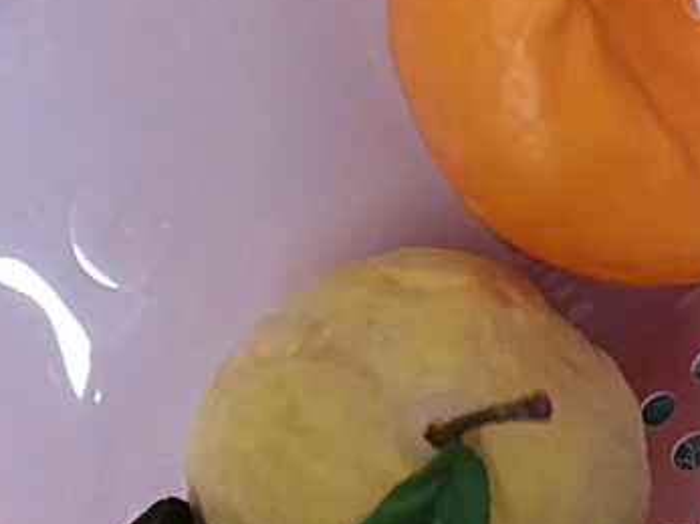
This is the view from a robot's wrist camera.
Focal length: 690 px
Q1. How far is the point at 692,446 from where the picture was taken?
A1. 120 millimeters

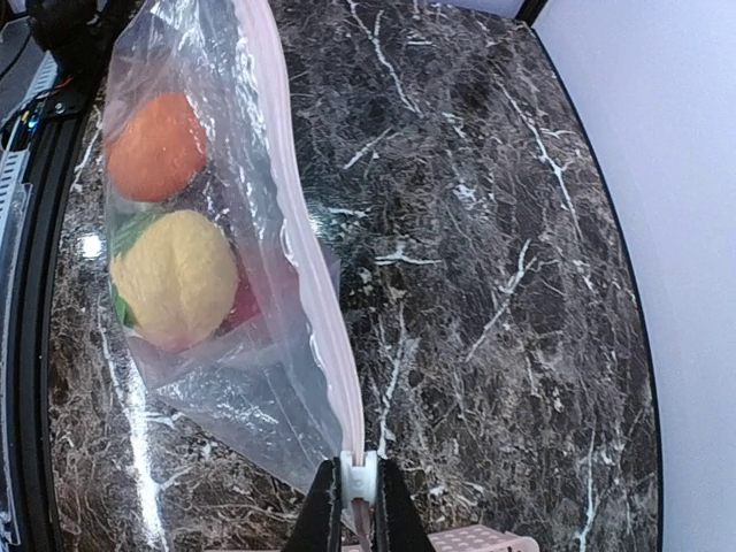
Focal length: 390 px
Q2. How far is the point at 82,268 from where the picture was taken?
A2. 338 millimeters

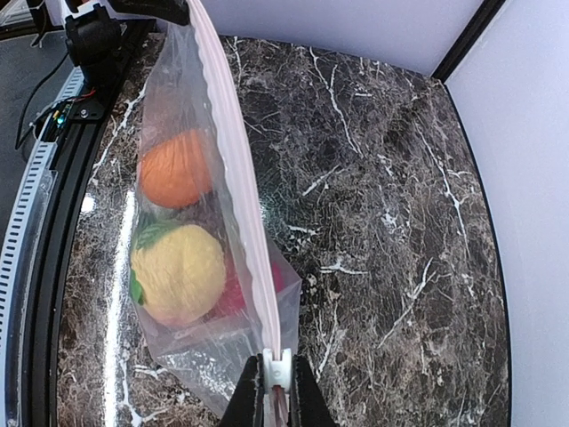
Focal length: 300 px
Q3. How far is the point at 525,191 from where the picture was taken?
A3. 435 millimeters

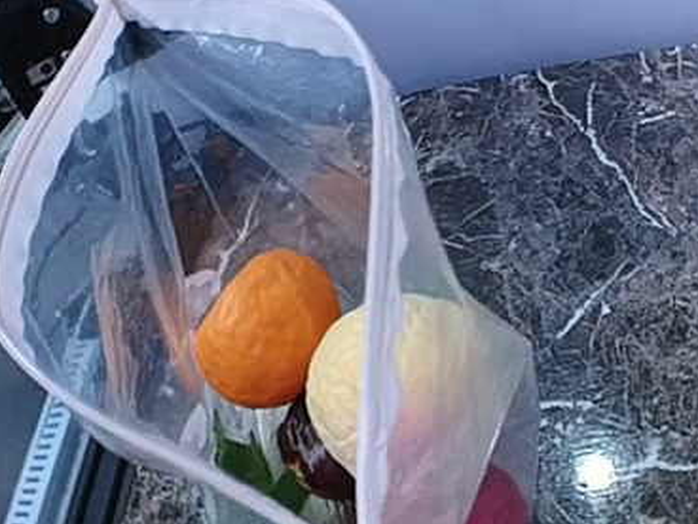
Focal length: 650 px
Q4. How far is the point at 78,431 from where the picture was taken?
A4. 512 millimeters

